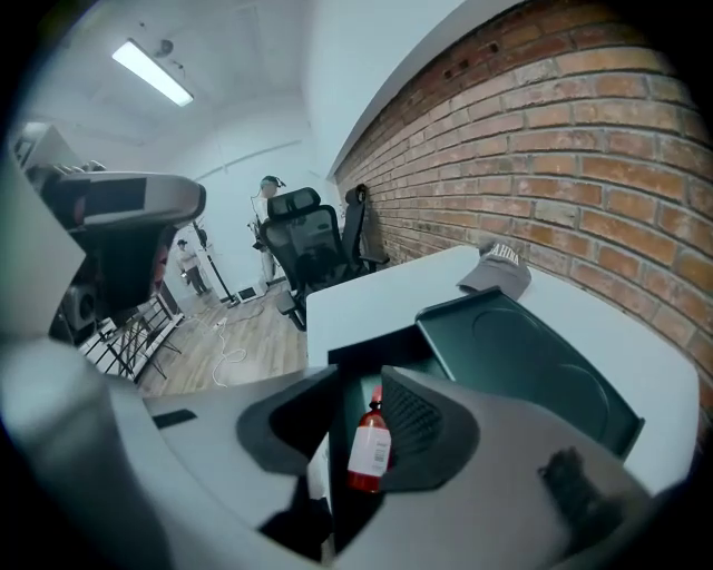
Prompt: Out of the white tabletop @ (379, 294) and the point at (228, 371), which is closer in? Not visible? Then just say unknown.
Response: white tabletop @ (379, 294)

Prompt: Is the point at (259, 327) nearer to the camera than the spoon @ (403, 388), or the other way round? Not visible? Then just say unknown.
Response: unknown

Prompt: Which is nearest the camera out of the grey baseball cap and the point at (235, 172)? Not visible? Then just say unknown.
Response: grey baseball cap

